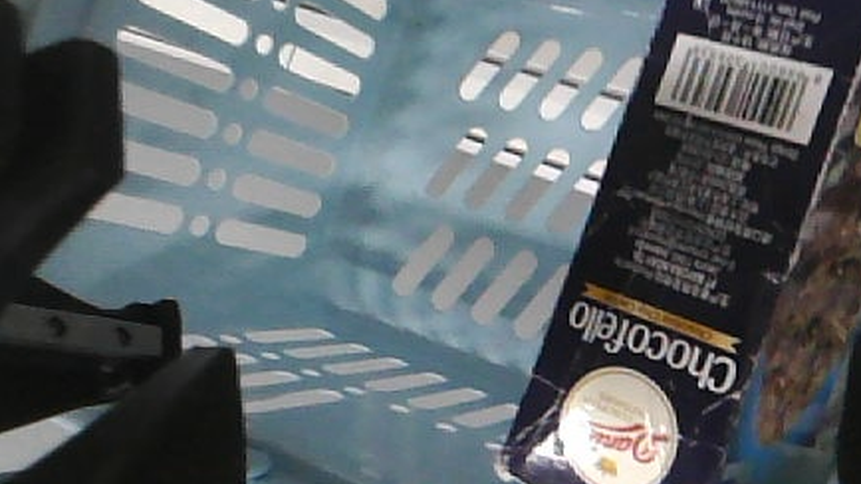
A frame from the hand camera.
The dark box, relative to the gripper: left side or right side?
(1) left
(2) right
2

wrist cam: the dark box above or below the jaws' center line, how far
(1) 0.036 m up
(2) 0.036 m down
2

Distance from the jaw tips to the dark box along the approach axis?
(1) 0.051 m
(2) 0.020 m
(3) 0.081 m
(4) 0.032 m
1

